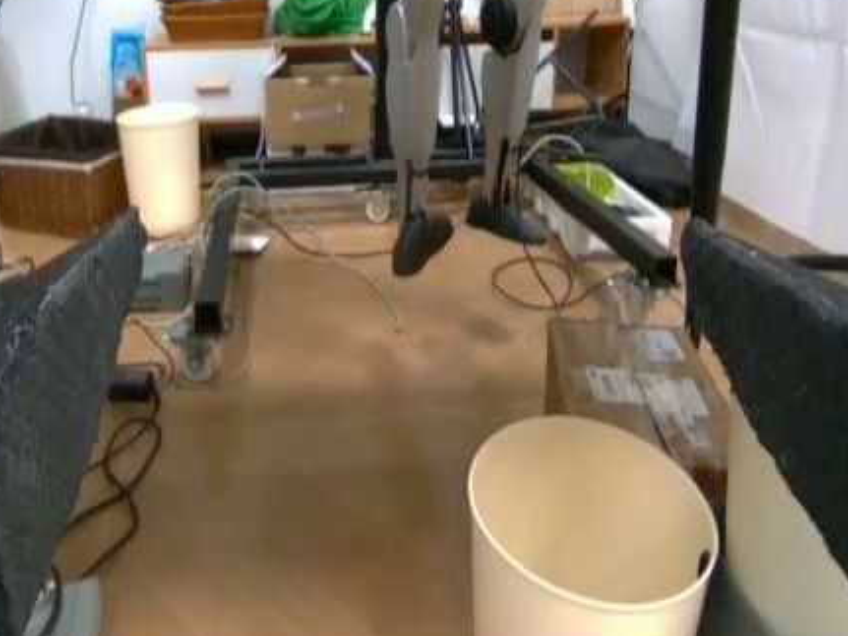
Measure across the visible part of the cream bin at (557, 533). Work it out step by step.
Real span: about 23.0 cm
Edge pixels: (471, 533), (717, 533)
Span in pixels = 717 - 471 = 246 px
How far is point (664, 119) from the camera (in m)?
2.273
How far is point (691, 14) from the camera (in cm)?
204.9
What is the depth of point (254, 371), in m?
1.346
